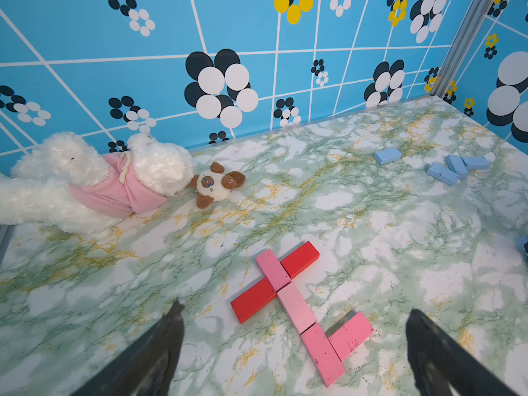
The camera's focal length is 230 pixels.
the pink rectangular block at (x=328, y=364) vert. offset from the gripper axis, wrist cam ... Down: 22.8 centimetres.
